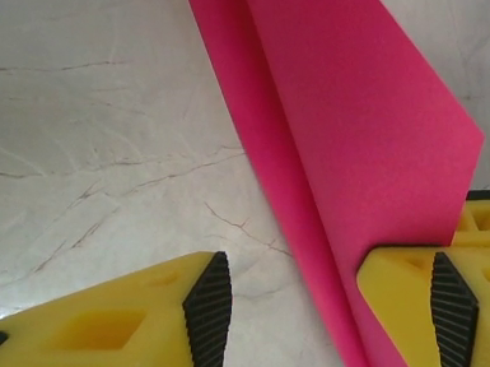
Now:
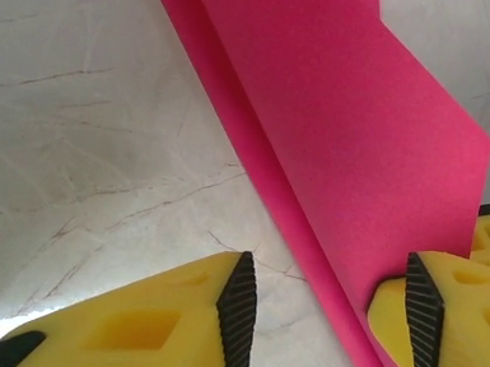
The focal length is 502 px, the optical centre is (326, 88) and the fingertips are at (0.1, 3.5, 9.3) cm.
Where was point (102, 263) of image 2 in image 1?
[117, 222]
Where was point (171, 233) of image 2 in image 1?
[174, 202]
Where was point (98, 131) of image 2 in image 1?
[119, 112]
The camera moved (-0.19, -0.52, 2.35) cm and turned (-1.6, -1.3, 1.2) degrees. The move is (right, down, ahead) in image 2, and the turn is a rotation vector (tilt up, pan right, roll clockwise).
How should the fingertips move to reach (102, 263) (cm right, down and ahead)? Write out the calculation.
Match in image 1: (117, 222)
Lens distortion: small
With the camera's turn undone = (117, 222) rotated by (1.6, 1.3, -1.2) degrees = (134, 210)
Disparity in y = 210 - 263 = -53 px
Pixels from centre = 210 - 88 = 122 px
Depth = (focal length * move down - pixels from centre * move ahead) / disparity = (502 * (-0.52) - 122 * 2.35) / (-53) = (-261.04 - 286.7) / (-53) = -547.74 / (-53) = 10.3 cm
Right of the camera = (x - centre x) * depth / focal length = (102 - 326) * 10.3 / 502 = -4.6 cm
Down from the camera = (y - centre y) * depth / focal length = (263 - 88) * 10.3 / 502 = 3.6 cm
Offset = (right, down, depth) - fingertips = (-4.6, 3.6, 10.3) - (0.1, 3.5, 9.3) = (-4.7, 0.1, 1.0) cm
If I closed now, would that point be between the fingertips? maybe
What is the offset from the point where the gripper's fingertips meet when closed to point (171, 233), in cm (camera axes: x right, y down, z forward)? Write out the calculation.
Match in image 1: (174, 202)
Lens distortion: small
With the camera's turn undone = (174, 202) rotated by (1.6, 1.3, -1.2) degrees = (189, 190)
Disparity in y = 190 - 233 = -43 px
Pixels from centre = 190 - 88 = 102 px
Depth = (focal length * move down - pixels from centre * move ahead) / disparity = (502 * (-0.52) - 102 * 2.35) / (-43) = (-261.04 - 239.7) / (-43) = -500.74 / (-43) = 11.6 cm
Right of the camera = (x - centre x) * depth / focal length = (171 - 326) * 11.6 / 502 = -3.6 cm
Down from the camera = (y - centre y) * depth / focal length = (233 - 88) * 11.6 / 502 = 3.4 cm
Offset = (right, down, depth) - fingertips = (-3.6, 3.4, 11.6) - (0.1, 3.5, 9.3) = (-3.7, -0.1, 2.3) cm
If I closed now, would that point be between the fingertips? no
